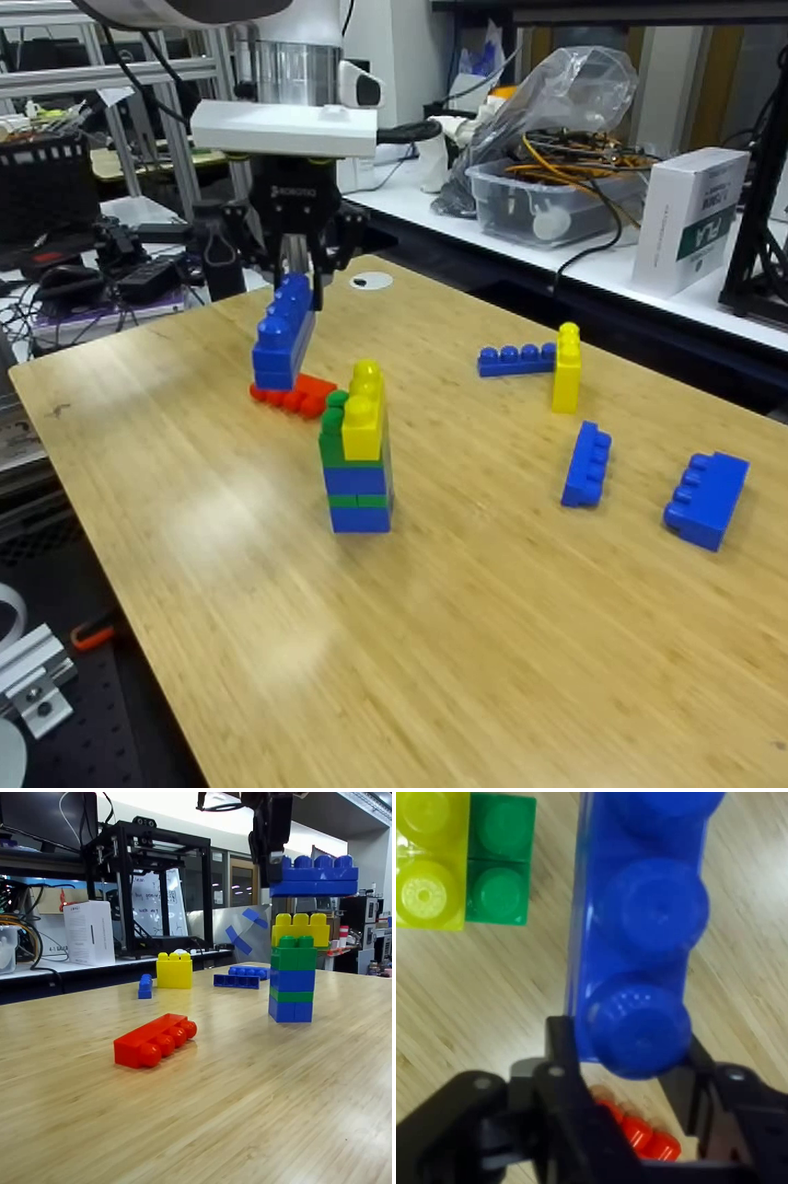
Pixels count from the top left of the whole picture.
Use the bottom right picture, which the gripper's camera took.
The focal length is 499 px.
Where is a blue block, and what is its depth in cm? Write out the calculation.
Position in the image: (651, 907)
Endpoints: (576, 904), (708, 914)
Size in the image = √((708 − 576)² + (914 − 904)²) = 132 px
Actual size ≈ 3.6 cm
Depth = focal length × actual size / size in the image = 499 × 3.6 / 132 = 13.6 cm
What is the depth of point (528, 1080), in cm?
13.1
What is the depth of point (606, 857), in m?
0.14
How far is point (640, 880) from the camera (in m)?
0.13
